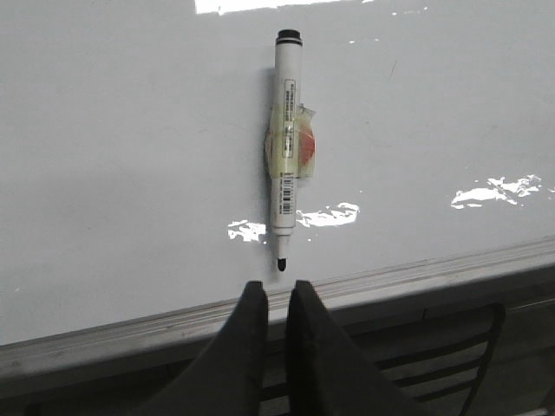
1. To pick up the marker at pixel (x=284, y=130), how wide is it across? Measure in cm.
approximately 1.7 centimeters
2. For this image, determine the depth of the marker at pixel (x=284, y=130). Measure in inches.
approximately 9.5 inches
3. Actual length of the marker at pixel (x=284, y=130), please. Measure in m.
approximately 0.138 meters
